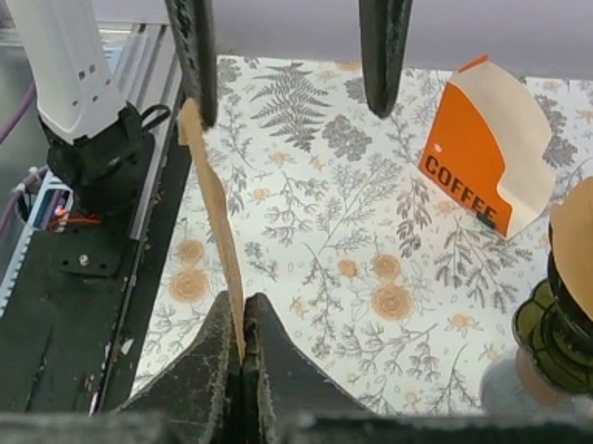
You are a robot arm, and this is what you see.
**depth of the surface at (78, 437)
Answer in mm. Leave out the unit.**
33

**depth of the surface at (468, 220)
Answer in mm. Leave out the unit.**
662

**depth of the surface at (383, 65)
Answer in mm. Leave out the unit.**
135

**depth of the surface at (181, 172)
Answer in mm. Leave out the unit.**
695

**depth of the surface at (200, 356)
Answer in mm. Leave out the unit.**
101

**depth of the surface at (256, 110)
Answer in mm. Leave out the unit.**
752

